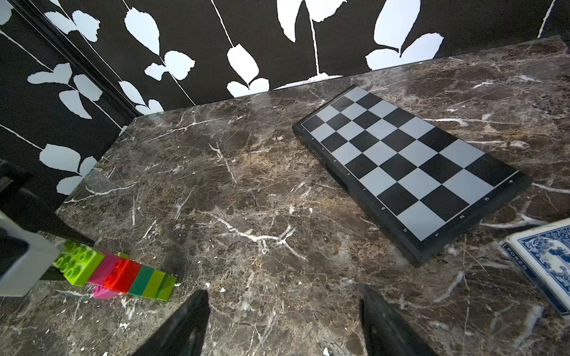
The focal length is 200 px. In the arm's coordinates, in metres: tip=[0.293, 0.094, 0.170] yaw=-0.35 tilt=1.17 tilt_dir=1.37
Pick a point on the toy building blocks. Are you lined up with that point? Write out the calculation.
Toy building blocks: at (123, 274)
Where the gripper would land if lowered vertically: (331, 330)
Error right in the image: about -0.220 m
Error up in the image: about 0.045 m
Image right, in the arm's axes = (cos(yaw), sin(yaw)) = (cos(-0.35), sin(-0.35)) = (0.939, -0.343)
Image up, in the arm's axes = (-sin(yaw), cos(yaw)) = (0.343, 0.939)
Move = error right * image right + error up * image up = -0.220 * (0.939, -0.343) + 0.045 * (0.343, 0.939) = (-0.191, 0.118) m
Target = tip + move = (0.293, 0.094) + (-0.191, 0.118) = (0.102, 0.212) m
Length of the move = sqrt((-0.191)^2 + 0.118^2) = 0.225 m
Lined up (within 0.02 m)? 0.225 >= 0.02, so no
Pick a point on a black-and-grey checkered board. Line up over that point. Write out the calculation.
Black-and-grey checkered board: at (407, 160)
Where the gripper would land if lowered vertically: (331, 330)
Error right in the image: about 0.127 m
Error up in the image: about 0.168 m
Image right, in the arm's axes = (cos(yaw), sin(yaw)) = (cos(-0.35), sin(-0.35)) = (0.939, -0.343)
Image up, in the arm's axes = (-sin(yaw), cos(yaw)) = (0.343, 0.939)
Move = error right * image right + error up * image up = 0.127 * (0.939, -0.343) + 0.168 * (0.343, 0.939) = (0.177, 0.114) m
Target = tip + move = (0.293, 0.094) + (0.177, 0.114) = (0.470, 0.208) m
Length of the move = sqrt(0.177^2 + 0.114^2) = 0.211 m
Lined up already (within 0.02 m)? 0.211 >= 0.02, so no
